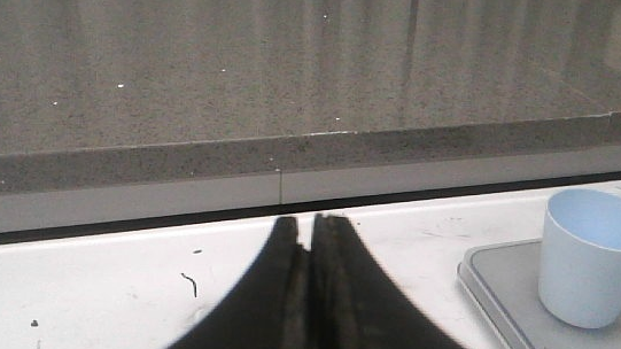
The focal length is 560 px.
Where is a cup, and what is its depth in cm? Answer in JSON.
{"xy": [596, 258], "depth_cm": 37.9}
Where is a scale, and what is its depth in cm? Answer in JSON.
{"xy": [521, 320], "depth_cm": 42.4}
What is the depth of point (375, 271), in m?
0.095
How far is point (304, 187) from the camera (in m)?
0.598
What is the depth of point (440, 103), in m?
0.643
